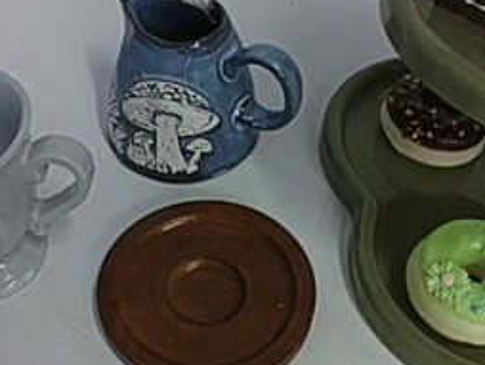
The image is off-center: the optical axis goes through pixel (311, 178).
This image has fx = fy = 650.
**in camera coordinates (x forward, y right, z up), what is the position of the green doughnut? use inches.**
[12.6, 3.2, -1.9]

